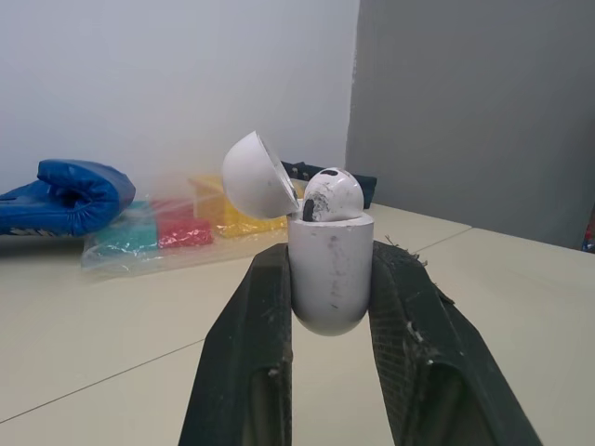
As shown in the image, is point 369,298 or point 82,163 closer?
point 369,298

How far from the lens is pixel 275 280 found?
0.248ft

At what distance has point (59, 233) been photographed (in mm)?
411

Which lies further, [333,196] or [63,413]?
[63,413]

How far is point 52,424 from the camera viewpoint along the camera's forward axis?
7.96 inches

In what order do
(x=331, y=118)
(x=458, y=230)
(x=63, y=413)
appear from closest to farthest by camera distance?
(x=63, y=413) < (x=458, y=230) < (x=331, y=118)

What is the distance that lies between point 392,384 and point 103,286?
0.374 metres

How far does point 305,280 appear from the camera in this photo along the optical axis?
8.2cm

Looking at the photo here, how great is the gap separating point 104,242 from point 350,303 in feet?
1.282

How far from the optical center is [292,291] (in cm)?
8.5

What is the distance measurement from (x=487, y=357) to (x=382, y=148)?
2.825ft

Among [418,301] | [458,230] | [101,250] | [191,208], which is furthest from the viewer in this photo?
[458,230]

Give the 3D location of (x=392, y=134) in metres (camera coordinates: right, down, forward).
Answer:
(0.220, -0.209, 0.858)

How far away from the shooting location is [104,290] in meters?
0.366

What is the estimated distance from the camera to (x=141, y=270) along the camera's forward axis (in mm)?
405

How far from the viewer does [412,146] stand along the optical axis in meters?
0.835

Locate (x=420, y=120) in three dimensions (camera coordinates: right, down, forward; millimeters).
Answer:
(272, -230, 816)

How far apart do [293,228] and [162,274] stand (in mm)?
367

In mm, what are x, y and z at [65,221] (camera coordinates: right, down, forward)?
(-258, -2, 402)

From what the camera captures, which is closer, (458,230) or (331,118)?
(458,230)

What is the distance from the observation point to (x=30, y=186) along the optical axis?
0.470 metres

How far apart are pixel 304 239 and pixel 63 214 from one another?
1.366ft

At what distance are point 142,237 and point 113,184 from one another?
0.230ft
